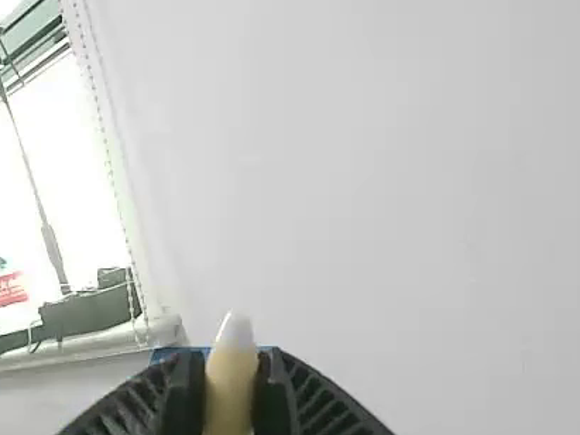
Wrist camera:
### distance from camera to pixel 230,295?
Maybe 703 mm.

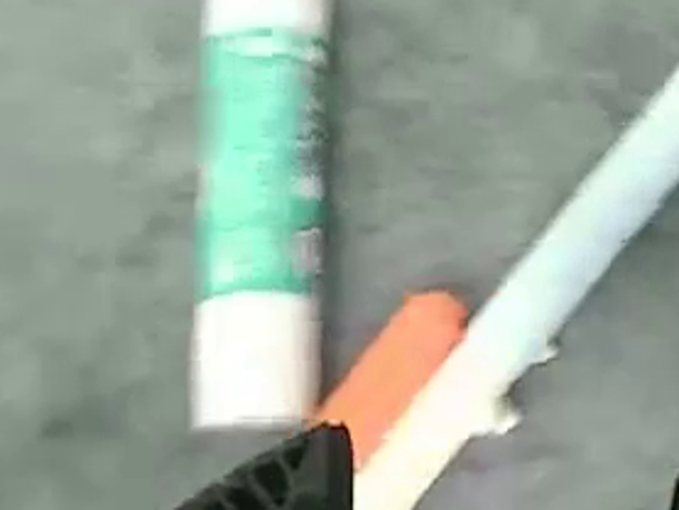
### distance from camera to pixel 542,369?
Maybe 197 mm.

